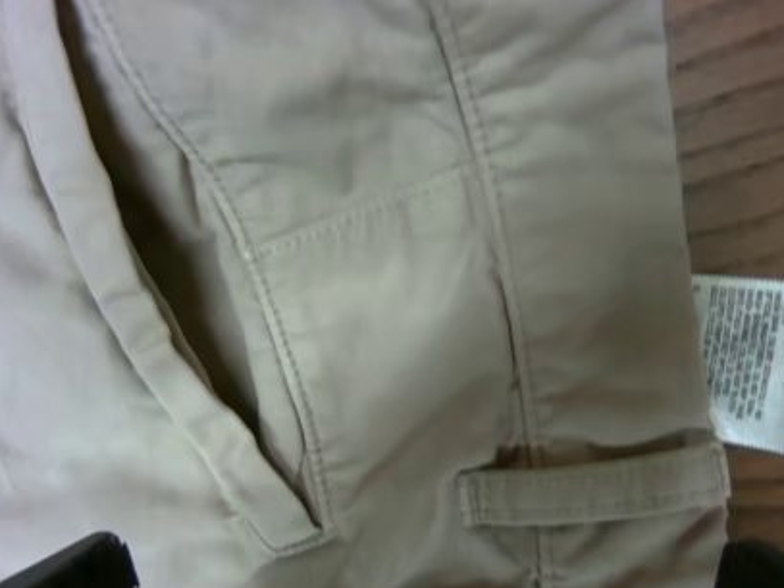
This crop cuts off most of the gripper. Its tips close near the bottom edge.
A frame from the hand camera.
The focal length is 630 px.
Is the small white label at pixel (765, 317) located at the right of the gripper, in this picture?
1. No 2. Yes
2. Yes
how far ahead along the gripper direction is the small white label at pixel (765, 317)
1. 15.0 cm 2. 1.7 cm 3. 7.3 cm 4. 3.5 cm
3. 7.3 cm
